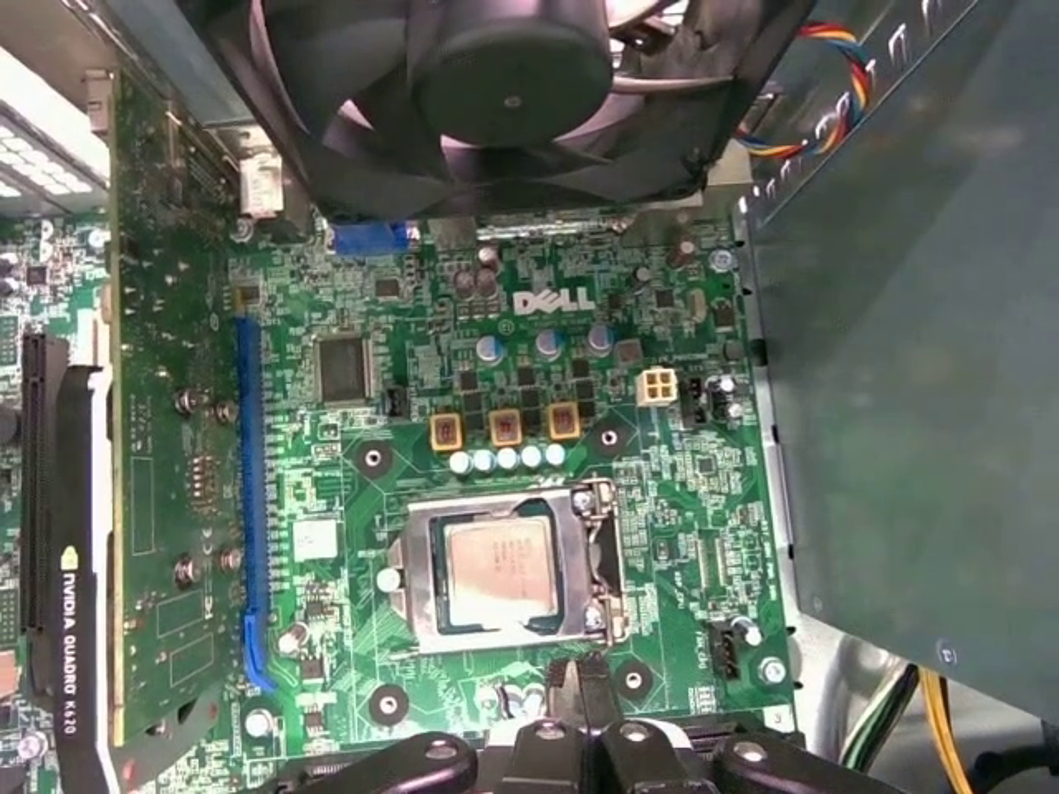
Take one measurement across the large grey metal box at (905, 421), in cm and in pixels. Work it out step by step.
Actual span ≈ 13.3 cm
Endpoints: (905, 76), (905, 657)
Span in pixels = 657 − 76 = 581 px
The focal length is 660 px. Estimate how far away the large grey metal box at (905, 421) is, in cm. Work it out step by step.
Distance = focal length × actual span / span in pixels = 660 × 13.3 / 581 = 15.1 cm
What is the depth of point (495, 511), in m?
0.202
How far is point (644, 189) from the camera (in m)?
0.162
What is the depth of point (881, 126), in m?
0.149
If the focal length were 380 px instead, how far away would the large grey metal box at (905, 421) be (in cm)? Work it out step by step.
Distance = focal length × actual span / span in pixels = 380 × 13.3 / 581 = 8.7 cm
